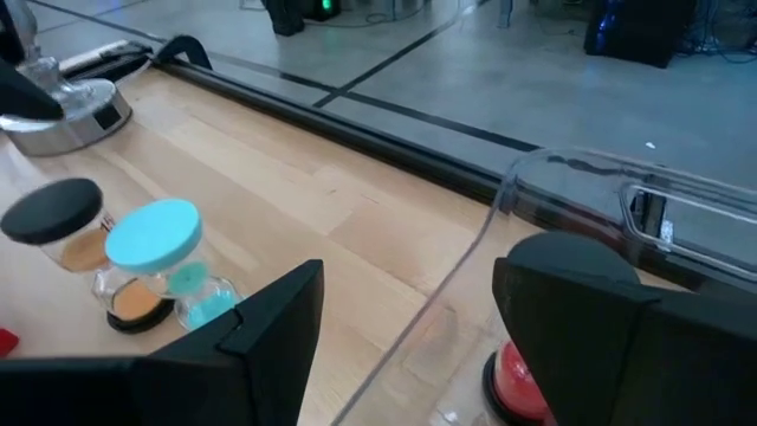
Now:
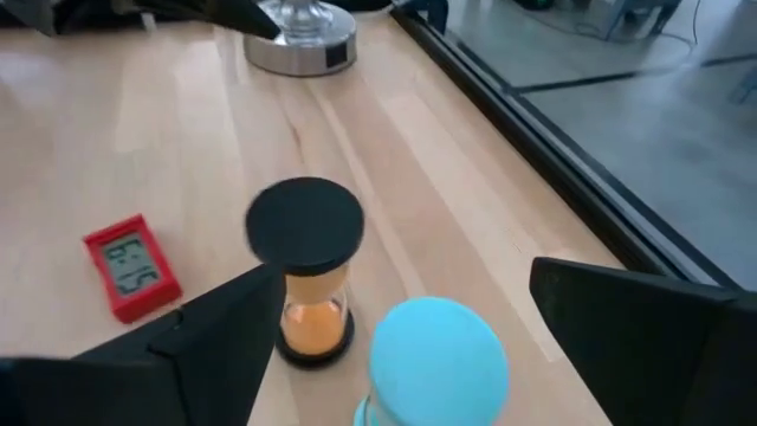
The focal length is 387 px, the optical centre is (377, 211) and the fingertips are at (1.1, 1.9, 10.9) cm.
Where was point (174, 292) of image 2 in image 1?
[11, 341]
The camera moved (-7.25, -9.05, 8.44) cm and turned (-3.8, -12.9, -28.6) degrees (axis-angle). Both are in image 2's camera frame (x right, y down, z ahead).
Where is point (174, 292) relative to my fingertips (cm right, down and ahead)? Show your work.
In image 1: (11, 341)
Lens distortion: small
With the camera's turn undone = (11, 341) rotated by (3.8, 12.9, 28.6) degrees = (140, 156)
Parallax in y = 156 - 292 = -136 px
Pixels from centre = 156 - 211 = -55 px
Depth = (focal length * move down - pixels from centre * move ahead) / parallax = (387 * (-9.05) - (-55) * 8.44) / (-136) = (-3502.35 - (-464.2)) / (-136) = -3038.15 / (-136) = 22.3 cm
Right of the camera = (x - centre x) * depth / focal length = (174 - 377) * 22.3 / 387 = -11.7 cm
Down from the camera = (y - centre y) * depth / focal length = (292 - 211) * 22.3 / 387 = 4.7 cm
Offset = (right, down, depth) - fingertips = (-11.7, 4.7, 22.3) - (1.1, 1.9, 10.9) = (-12.8, 2.8, 11.4) cm
If I closed now, would that point be between the fingertips? no
